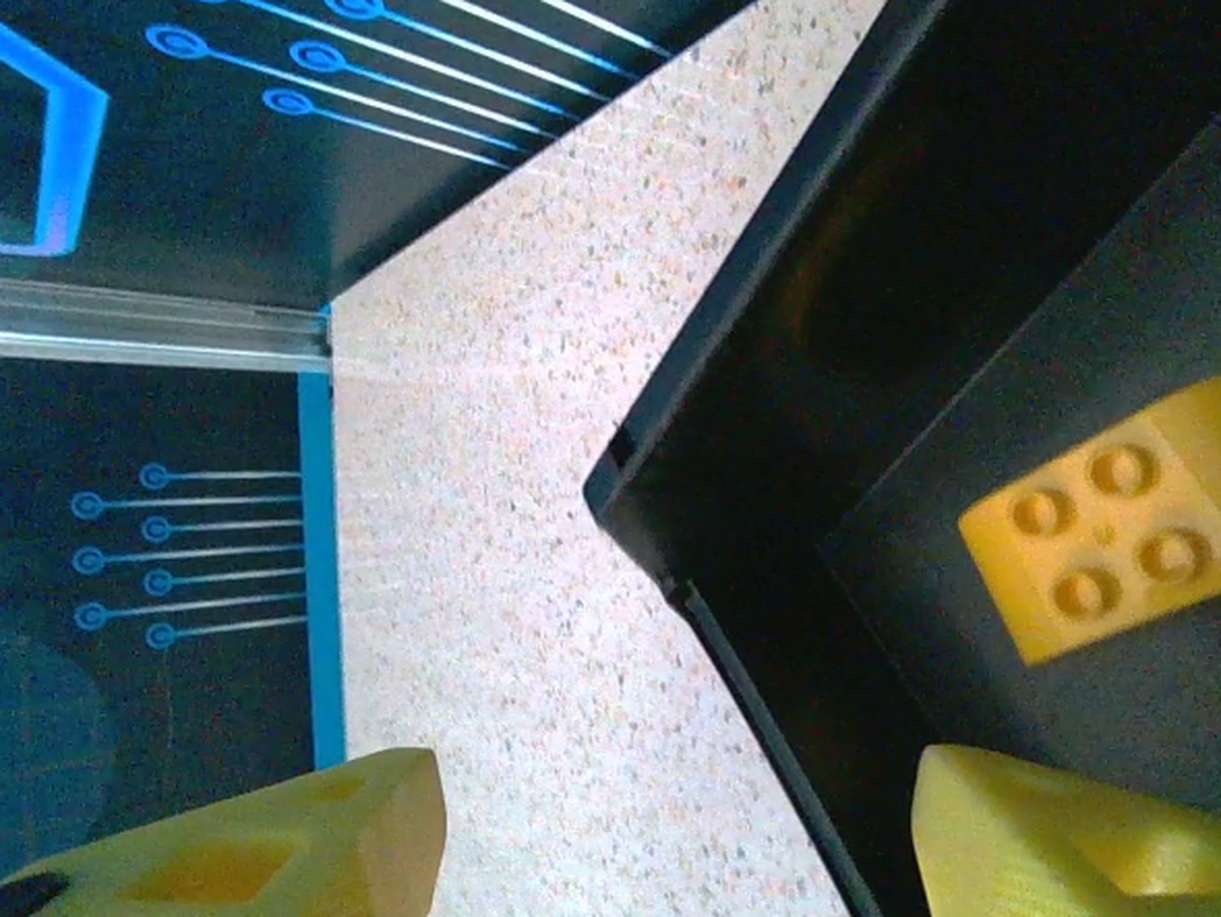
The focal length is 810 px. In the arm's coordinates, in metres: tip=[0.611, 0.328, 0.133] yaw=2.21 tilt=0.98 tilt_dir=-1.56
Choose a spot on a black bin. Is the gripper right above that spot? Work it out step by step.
Black bin: pixel (870, 251)
Going straight down, the gripper lands at: (1094, 673)
Gap right in the image ≈ -0.007 m
Gap up in the image ≈ 0.075 m
Image right, in the arm's axes = (cos(yaw), sin(yaw)) = (cos(2.21), sin(2.21)) = (-0.597, 0.803)
Image up, in the arm's axes = (-sin(yaw), cos(yaw)) = (-0.803, -0.597)
Move = gap right × image right + gap up × image up = -0.007 × (-0.597, 0.803) + 0.075 × (-0.803, -0.597) = (-0.056, -0.050) m
New position = tip + move = (0.611, 0.328) + (-0.056, -0.050) = (0.555, 0.278) m
Distance to move = √((-0.056)² + (-0.050)²) = 0.075 m
Lined up (within 0.02 m)? 0.075 ≥ 0.02, so no
